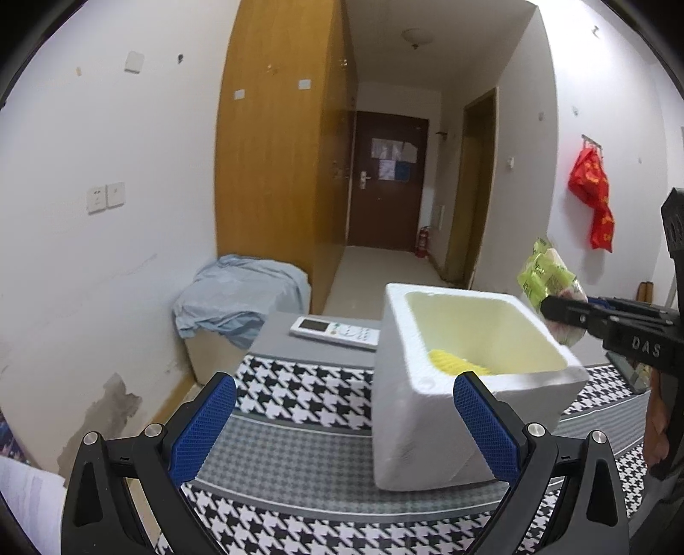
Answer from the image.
[request] Does the gap between the lens and the spot at [479, 495] exceed 38 cm? Return a boolean.
[reply] False
[request] what depth is the spot at [513, 154] at
Report lengths in centimetres. Number only.
[reply] 136
[request] How far away does the spot at [432, 234] sit from the point where this was shot? Report lengths in centimetres. Number only.
[reply] 347
[request] Depth estimate for the spot at [289, 305], please. Report lengths in centimetres. Number only.
[reply] 123
[request] How much extra distance from the camera does the spot at [303, 109] have compared with the spot at [474, 393]? Report lengths in centimetres. Number only.
[reply] 96
[request] Please give distance of the spot at [513, 154] from the spot at [482, 155]. Report lengths in centimetres. Number only.
[reply] 78
[request] Estimate the real-world distance between the spot at [289, 305] and the spot at [432, 234]. Report lengths in centimetres. Number only.
[reply] 284
[request] What's the depth to the spot at [482, 155]? Report lengths in centimetres. Number only.
[reply] 202
